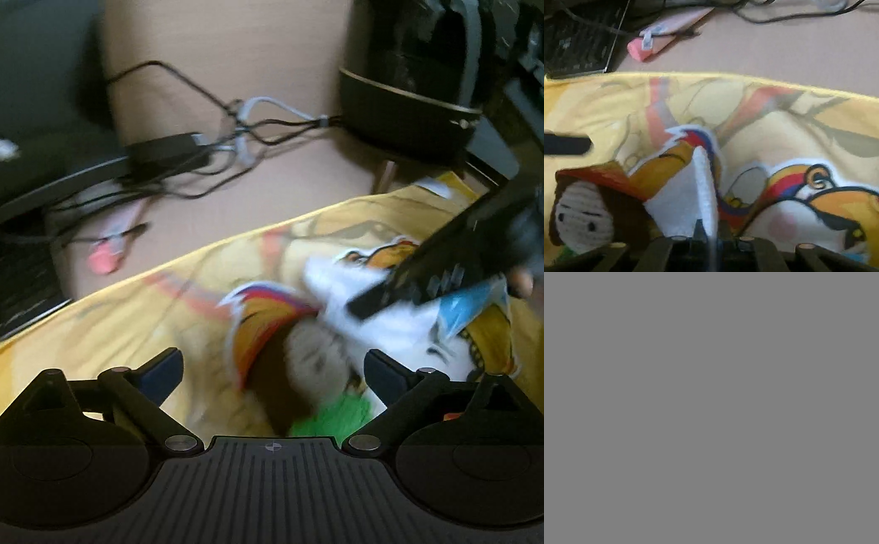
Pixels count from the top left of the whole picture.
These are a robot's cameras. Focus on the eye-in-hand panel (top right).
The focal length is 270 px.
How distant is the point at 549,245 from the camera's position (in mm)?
224

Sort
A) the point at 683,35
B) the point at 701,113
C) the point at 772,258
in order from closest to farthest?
the point at 772,258 → the point at 701,113 → the point at 683,35

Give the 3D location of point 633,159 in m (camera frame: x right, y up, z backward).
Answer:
(-0.071, -0.021, -0.247)

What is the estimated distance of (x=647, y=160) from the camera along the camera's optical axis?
0.241m

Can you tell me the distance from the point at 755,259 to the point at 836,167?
5.17 inches

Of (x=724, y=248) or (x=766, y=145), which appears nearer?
(x=724, y=248)

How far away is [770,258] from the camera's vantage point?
7.6 cm

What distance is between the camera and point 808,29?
0.910 ft

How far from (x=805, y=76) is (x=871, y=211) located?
0.135 m

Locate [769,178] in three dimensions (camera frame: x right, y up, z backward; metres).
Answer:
(0.042, -0.030, -0.197)

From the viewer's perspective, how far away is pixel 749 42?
29.3cm

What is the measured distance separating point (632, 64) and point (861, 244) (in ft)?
1.031

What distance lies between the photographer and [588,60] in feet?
1.120

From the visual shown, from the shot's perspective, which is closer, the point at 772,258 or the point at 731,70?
the point at 772,258

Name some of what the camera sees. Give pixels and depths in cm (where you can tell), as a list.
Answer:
- keyboard [567, 47]: 37.3 cm
- doll [583, 215]
- pink tube [654, 42]: 31.3 cm
- folded white wipe [706, 185]: 13.9 cm

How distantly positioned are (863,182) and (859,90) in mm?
89

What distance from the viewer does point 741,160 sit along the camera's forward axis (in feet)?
0.695

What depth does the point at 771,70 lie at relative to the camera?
260 mm
